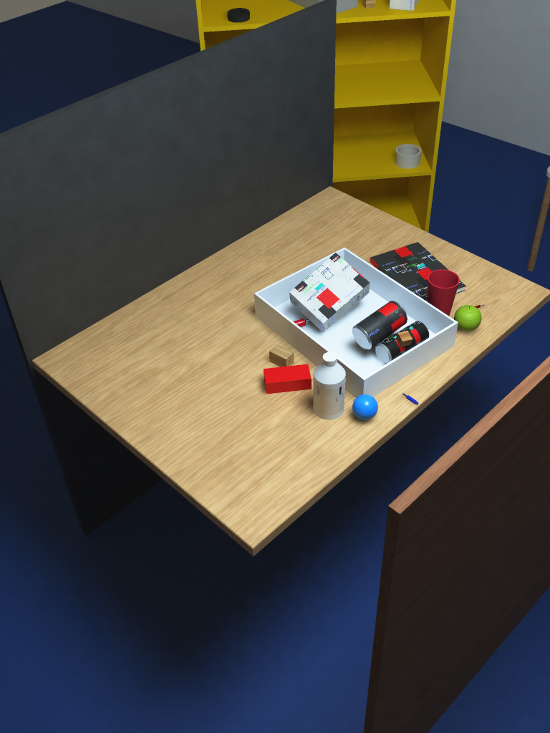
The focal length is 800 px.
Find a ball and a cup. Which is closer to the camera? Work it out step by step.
Ball: at (365, 407), depth ≈ 173.3 cm
Cup: at (442, 289), depth ≈ 192.0 cm
Compare the depths: 173.3 < 192.0
Answer: ball
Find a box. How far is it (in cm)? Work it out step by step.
Position in the image: (329, 292)
Endpoints: (303, 314), (354, 269)
Apparent size = √((354 − 303)² + (314 − 269)²) = 68 px
Real size ≈ 16.8 cm
Depth = focal length × real size ÷ apparent size = 800 × 16.8 ÷ 68 = 197.6 cm
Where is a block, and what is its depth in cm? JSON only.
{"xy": [404, 338], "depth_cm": 185.4}
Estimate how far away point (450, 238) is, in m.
3.513
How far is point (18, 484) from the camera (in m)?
2.596
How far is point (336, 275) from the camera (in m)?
1.977
